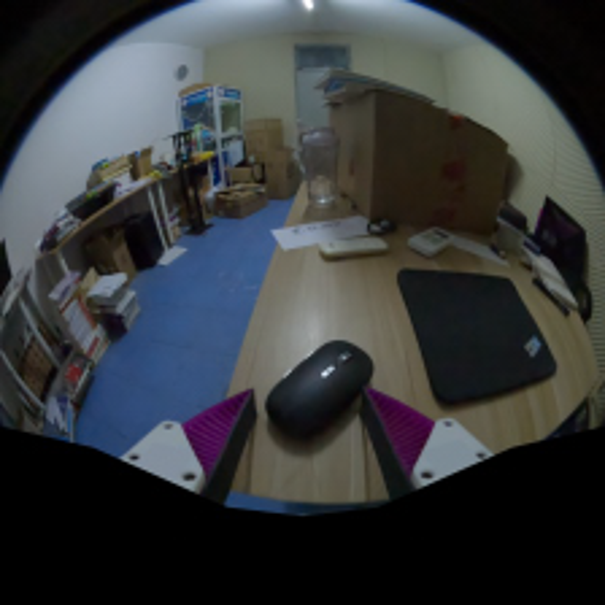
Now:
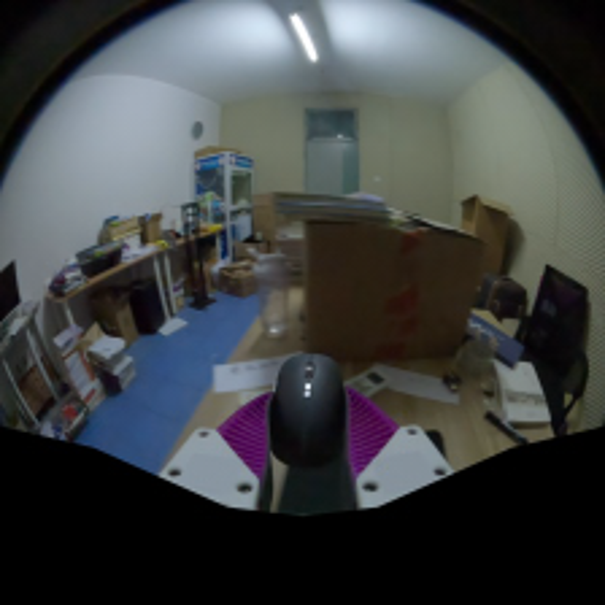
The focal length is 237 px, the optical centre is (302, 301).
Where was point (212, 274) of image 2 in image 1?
[206, 200]
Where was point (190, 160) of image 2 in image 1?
[175, 99]
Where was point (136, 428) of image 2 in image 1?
[148, 366]
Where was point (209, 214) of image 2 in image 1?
[199, 144]
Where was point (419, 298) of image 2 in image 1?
[466, 169]
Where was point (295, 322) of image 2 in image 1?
[339, 198]
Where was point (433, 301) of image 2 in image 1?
[475, 175]
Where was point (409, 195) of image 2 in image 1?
hidden
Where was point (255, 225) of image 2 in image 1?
[247, 150]
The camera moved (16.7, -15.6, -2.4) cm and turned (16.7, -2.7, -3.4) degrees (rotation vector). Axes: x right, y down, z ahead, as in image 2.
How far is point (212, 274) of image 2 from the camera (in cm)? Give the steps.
Same point in image 1: (206, 200)
Lens distortion: too large to triangulate
Depth by eye ≈ 288.3 cm
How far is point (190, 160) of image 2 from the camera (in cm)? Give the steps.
Same point in image 1: (175, 99)
Lens distortion: too large to triangulate
Depth by eye ≈ 272.8 cm
